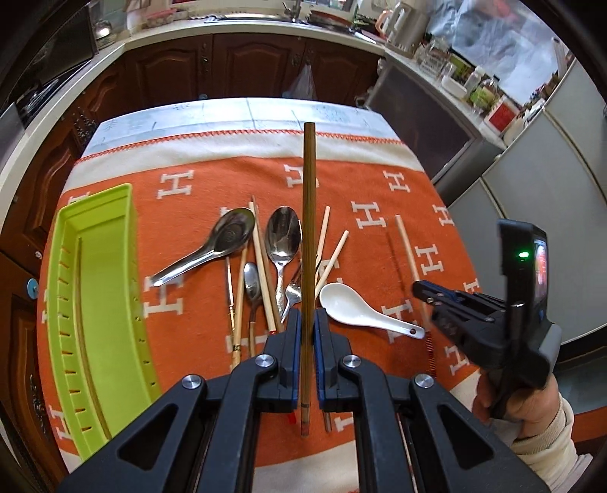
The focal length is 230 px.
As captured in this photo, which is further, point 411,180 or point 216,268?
point 411,180

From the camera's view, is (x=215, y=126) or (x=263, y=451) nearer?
(x=263, y=451)

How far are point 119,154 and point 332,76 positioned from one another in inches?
37.16

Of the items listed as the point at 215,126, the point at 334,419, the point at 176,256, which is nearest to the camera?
the point at 334,419

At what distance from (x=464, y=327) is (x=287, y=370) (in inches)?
5.49

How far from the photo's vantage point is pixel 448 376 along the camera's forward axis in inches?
9.28

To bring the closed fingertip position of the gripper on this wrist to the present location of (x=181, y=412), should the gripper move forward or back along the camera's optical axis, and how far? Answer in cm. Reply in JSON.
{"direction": "back", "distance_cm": 8.1}

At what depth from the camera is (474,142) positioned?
1.633ft

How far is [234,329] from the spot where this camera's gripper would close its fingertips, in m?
0.106

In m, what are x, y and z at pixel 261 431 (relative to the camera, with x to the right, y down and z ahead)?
(-0.038, 0.167, 0.174)

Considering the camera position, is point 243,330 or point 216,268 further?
point 216,268

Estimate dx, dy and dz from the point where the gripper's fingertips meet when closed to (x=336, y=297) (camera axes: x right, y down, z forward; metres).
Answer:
(0.037, 0.008, 0.112)

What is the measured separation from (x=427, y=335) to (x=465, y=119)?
664 millimetres

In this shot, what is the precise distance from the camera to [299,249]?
263 mm

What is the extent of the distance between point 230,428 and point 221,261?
20.7cm

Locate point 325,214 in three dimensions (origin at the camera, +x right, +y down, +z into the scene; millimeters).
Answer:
(30, -54, 293)

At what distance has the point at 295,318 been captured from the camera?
111mm

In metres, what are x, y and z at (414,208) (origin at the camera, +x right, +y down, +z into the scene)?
(0.187, -0.081, 0.349)

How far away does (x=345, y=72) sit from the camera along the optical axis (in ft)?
2.608

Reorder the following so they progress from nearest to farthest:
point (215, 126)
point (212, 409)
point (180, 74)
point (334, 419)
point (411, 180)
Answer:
point (212, 409) < point (334, 419) < point (215, 126) < point (411, 180) < point (180, 74)

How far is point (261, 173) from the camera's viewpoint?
301mm

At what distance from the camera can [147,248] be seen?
0.733 ft

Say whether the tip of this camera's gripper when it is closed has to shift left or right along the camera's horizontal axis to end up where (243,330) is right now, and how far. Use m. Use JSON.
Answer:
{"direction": "left", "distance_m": 0.056}

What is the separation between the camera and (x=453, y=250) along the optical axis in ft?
1.092

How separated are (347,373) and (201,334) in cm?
17.5

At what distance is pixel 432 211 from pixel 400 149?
154 mm

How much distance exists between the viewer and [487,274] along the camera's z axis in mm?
552
